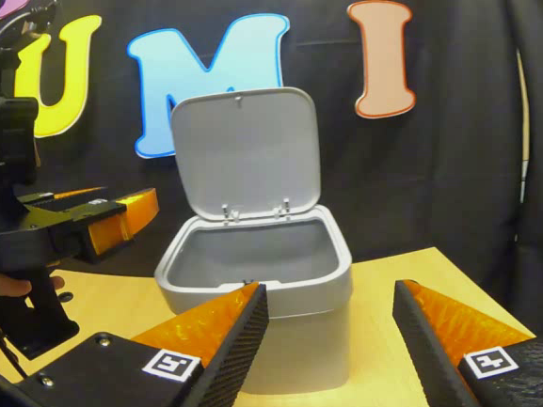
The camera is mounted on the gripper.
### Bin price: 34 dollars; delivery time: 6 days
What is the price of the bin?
The bin's price is 34 dollars.

### Report the depth value at the grey desktop bin at pixel <289, 338>. In inches, please. Roughly is fine. Write numbers in words.
Thirteen inches

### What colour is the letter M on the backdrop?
Light blue

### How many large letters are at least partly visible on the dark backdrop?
Four, one barely in view

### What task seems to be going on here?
A gripper seems to be opening or closing the lid of a small container.

